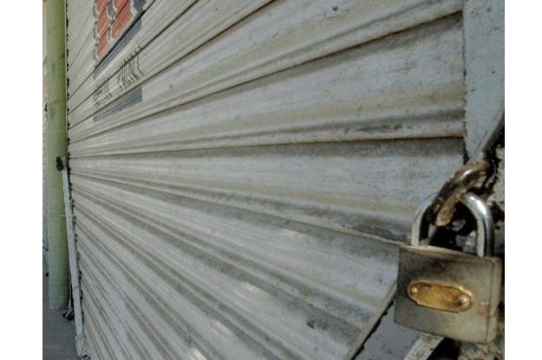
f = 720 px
**open gripper how much for the rusty padlock? Roughly is fine.**
2 inches

**how long is the rusty padlock
Roughly is fine.**
Estimated 3 inches.

**Could you estimate how far the rusty padlock is from the camera? Roughly is fine.**
Around 14 inches.

